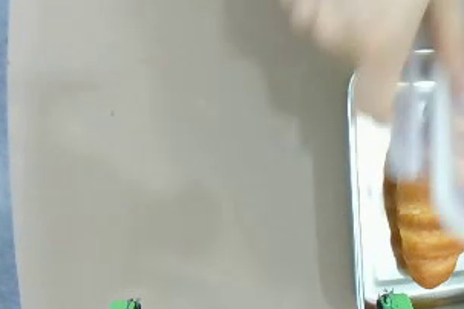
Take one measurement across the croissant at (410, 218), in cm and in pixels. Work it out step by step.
Physical size ≈ 8.4 cm
Opposite edges: (386, 177), (446, 280)
Size in pixels = √((446 - 386)² + (280 - 177)²) = 119 px
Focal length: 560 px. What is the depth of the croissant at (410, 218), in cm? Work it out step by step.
Depth = focal length × physical size / size in pixels = 560 × 8.4 / 119 = 39.5 cm
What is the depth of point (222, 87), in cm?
36.8
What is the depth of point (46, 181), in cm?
35.7
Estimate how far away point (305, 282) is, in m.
0.386
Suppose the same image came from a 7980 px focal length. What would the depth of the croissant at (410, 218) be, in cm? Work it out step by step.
Depth = focal length × physical size / size in pixels = 7980 × 8.4 / 119 = 563.3 cm
